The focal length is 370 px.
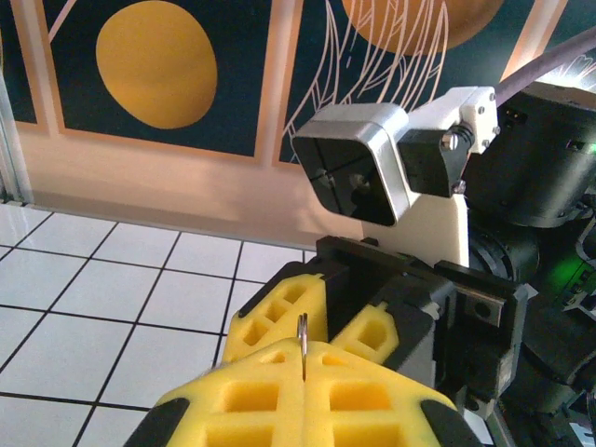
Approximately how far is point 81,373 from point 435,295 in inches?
14.72

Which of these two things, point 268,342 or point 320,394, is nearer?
point 320,394

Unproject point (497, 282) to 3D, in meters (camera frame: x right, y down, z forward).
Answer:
(0.075, 0.021, 0.136)

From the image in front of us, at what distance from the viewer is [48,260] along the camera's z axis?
1.596 feet

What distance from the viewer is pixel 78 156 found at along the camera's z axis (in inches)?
24.26

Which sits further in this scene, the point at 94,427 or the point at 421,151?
the point at 94,427

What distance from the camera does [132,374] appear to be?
0.37 metres

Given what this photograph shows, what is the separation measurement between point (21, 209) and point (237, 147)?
0.35 meters

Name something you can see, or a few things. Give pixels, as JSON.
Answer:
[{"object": "thin metal wire keyring", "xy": [304, 342]}]

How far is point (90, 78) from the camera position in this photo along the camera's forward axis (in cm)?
55.0

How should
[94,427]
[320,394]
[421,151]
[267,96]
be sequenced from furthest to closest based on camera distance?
[267,96] → [94,427] → [421,151] → [320,394]

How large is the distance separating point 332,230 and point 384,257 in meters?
0.53

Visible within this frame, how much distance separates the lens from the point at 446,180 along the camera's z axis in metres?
0.12

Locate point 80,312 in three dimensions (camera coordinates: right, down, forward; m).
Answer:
(-0.251, 0.101, 0.426)

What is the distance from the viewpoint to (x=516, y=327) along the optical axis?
0.13 metres

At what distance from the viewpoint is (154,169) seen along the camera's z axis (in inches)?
24.72

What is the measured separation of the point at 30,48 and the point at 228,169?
32.9 cm

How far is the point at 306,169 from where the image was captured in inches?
6.05
